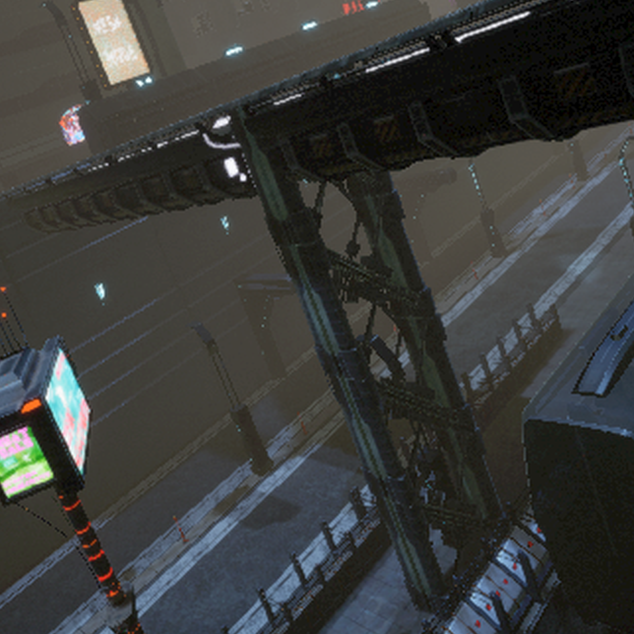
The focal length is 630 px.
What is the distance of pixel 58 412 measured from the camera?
30.1 ft

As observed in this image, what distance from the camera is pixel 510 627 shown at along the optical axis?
47.5 ft

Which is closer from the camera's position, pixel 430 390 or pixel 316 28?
pixel 430 390

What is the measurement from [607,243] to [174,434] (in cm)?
2104

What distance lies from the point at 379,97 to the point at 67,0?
30.7 meters

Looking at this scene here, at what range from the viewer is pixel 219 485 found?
22.9m

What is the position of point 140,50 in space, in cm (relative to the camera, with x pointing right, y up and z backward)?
(-776, 1181, -2562)

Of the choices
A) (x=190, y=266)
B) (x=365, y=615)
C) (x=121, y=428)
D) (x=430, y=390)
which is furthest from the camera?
(x=190, y=266)

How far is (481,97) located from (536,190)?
35.5m

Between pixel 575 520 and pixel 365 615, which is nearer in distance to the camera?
pixel 575 520

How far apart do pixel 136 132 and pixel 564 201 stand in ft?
81.8

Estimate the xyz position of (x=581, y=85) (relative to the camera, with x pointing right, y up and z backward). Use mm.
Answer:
(2960, 2681, -7435)

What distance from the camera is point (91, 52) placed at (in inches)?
938

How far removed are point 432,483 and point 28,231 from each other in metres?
15.1

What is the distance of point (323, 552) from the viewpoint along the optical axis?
1855 cm

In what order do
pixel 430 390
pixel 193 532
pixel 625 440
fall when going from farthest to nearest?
pixel 193 532
pixel 430 390
pixel 625 440

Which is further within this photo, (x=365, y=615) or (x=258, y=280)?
(x=258, y=280)

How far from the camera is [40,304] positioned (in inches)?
844

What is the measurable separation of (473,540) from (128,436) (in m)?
12.9

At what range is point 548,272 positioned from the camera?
30.0 m

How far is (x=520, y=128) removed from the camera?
820cm

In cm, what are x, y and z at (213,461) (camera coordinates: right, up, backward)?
(-403, -525, -2437)

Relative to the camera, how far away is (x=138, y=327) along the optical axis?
24.1 m
